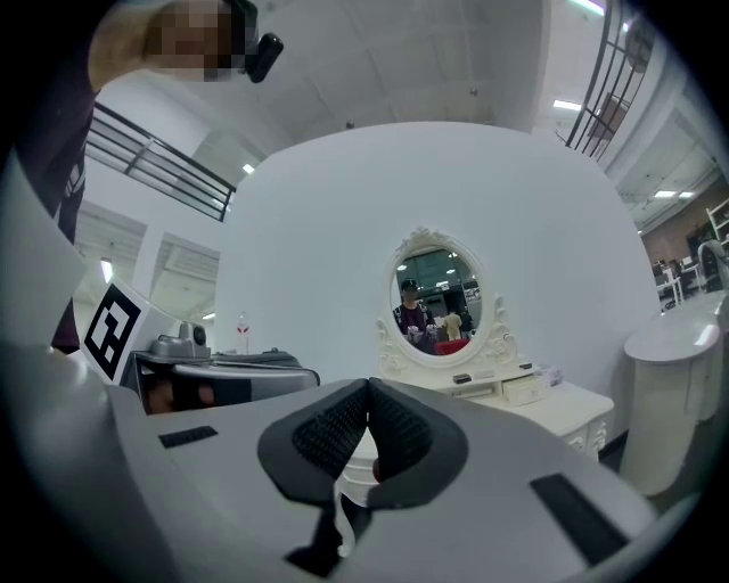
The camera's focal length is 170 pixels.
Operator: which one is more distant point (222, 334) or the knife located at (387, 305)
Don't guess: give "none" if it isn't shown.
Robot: none
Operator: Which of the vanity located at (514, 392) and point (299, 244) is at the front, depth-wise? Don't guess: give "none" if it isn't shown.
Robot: vanity located at (514, 392)
